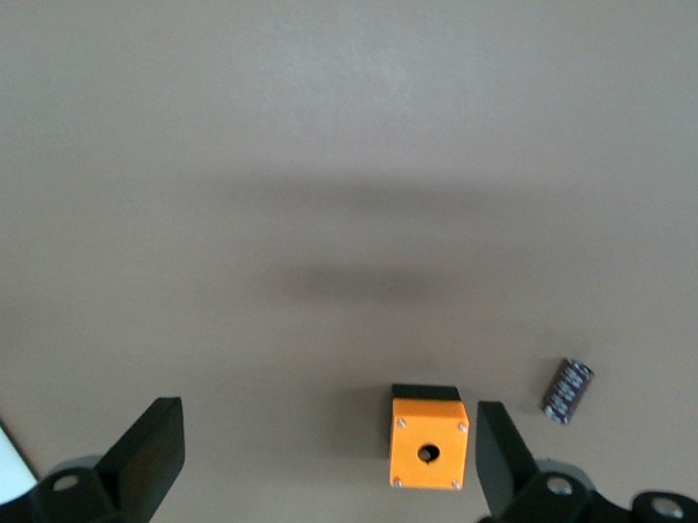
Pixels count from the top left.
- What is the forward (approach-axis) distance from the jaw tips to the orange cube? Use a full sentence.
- The orange cube lies ahead of the gripper tips, along the gripper axis, by 30.0 centimetres.
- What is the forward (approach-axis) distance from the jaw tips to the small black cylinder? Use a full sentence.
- The small black cylinder lies ahead of the gripper tips, along the gripper axis, by 33.1 centimetres.
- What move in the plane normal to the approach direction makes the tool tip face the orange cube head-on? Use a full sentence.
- You point straight at the orange cube after moving 7.3 centimetres to the right and 18.2 centimetres down.
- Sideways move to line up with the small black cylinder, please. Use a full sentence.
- The lateral offset of the small black cylinder from the gripper fingertips is 22.2 centimetres to the right.
